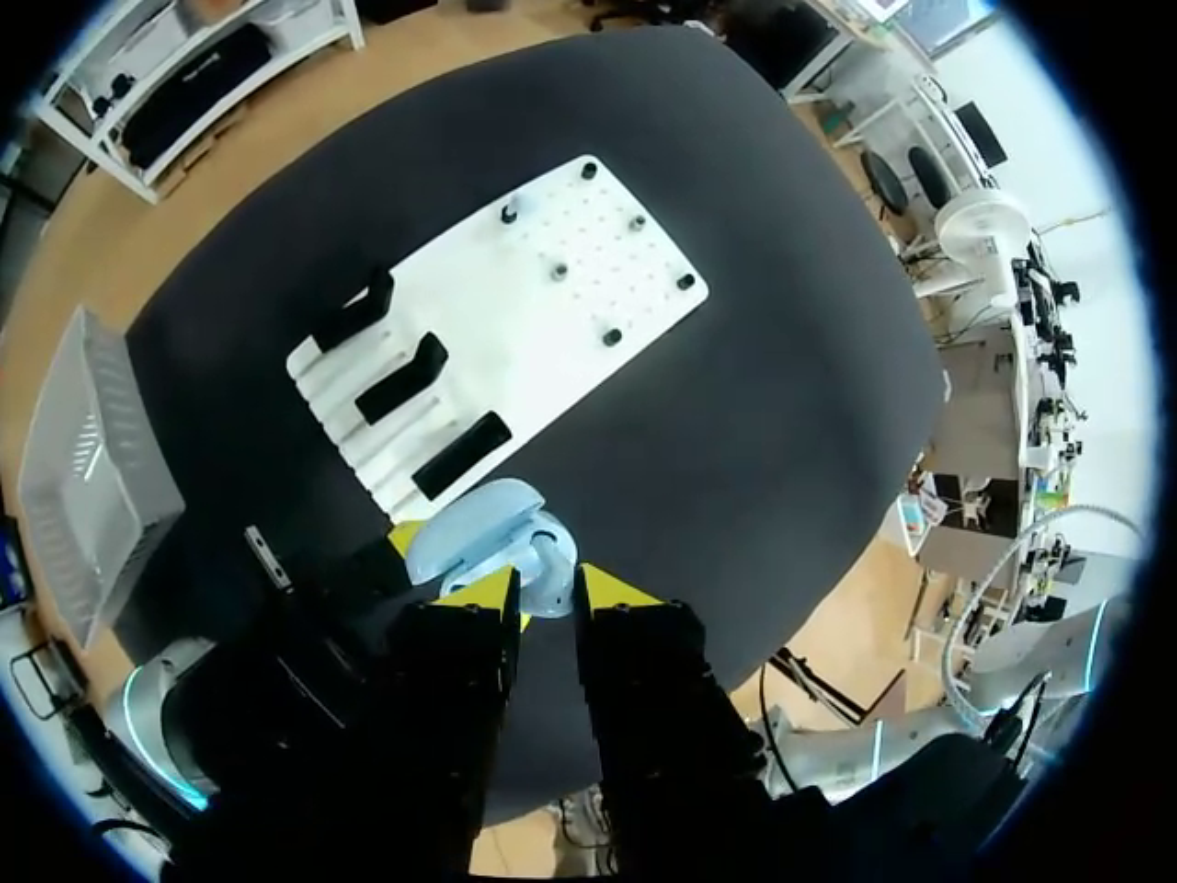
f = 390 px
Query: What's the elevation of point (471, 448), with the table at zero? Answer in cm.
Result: 2.8 centimeters
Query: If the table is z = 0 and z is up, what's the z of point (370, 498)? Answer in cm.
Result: 0.0 centimeters
